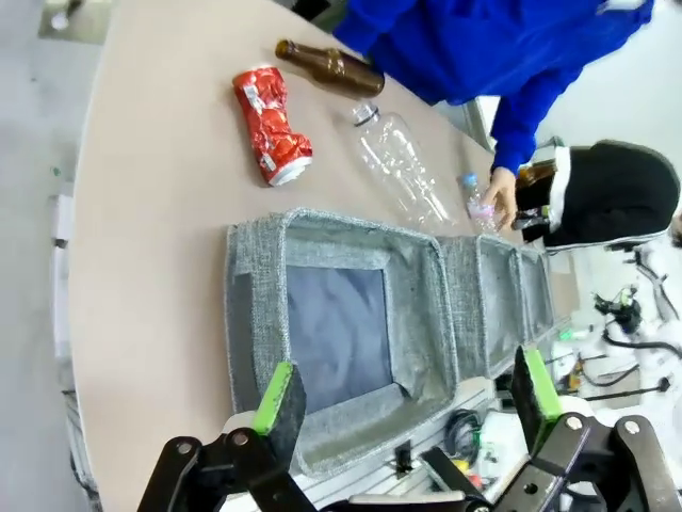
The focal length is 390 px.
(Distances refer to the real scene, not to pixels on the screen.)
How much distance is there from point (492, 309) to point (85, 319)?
73.2 cm

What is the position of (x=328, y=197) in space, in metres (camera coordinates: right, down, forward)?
(-0.015, -0.080, 0.483)

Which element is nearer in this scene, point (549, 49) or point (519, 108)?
point (549, 49)

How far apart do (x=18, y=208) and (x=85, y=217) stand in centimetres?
92.5

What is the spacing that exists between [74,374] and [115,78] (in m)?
0.259

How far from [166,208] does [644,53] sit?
246.2 centimetres

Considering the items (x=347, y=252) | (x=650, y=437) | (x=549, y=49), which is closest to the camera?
(x=650, y=437)

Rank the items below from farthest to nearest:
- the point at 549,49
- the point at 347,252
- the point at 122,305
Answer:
the point at 549,49
the point at 347,252
the point at 122,305

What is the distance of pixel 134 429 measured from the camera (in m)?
0.255

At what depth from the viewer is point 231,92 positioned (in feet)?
1.284

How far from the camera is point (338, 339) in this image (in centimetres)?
44.3

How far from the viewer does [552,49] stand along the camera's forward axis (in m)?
0.599

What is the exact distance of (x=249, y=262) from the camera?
0.314m

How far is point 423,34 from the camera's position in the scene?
0.636 m

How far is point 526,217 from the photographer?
104.7 centimetres

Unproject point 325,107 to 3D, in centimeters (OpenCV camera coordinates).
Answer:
(-2.2, -21.8, 51.6)

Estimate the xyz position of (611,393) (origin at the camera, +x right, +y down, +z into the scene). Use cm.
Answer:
(169.1, 82.1, 190.4)

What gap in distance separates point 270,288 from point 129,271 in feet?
0.387

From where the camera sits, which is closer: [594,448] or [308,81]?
[594,448]

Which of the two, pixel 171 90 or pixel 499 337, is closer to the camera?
pixel 171 90

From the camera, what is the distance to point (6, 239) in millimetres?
786

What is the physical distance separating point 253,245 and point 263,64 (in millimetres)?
264

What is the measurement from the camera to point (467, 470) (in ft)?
2.555
